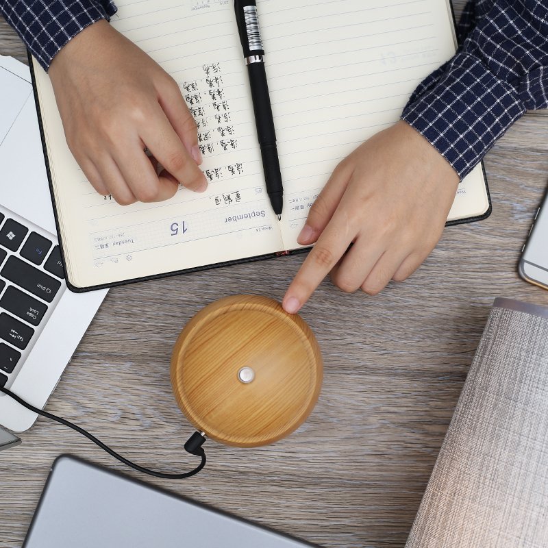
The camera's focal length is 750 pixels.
Q1. how wide the keyboard key near 35,248 is, in cm?
A1. 1.6

Q2. Guess how far the round wooden humidifier near 246,370 is from the lens. Measure in cm.
A2. 42.3

Q3. Give me the width of the round wooden humidifier near 246,370, please. Measure in cm.
A3. 8.7

Q4. The keyboard key near 35,248 is how far from the camera, in cm?
A4. 48.9

